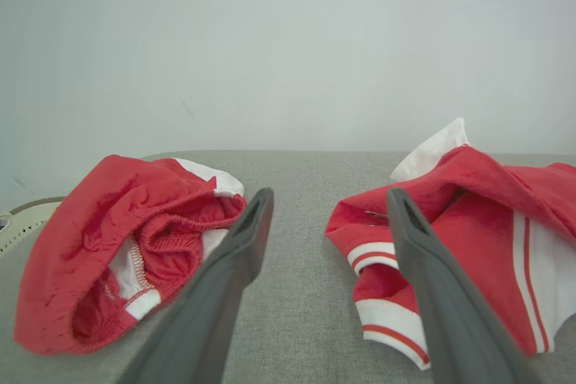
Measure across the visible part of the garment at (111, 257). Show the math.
Actual size ≈ 21.8 cm
Endpoints: (33, 352), (191, 162)
Size in the image = sqrt((191 - 33)^2 + (352 - 162)^2) = 247 px
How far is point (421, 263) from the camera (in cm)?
7.3
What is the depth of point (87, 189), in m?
0.21
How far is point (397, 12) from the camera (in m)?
0.48
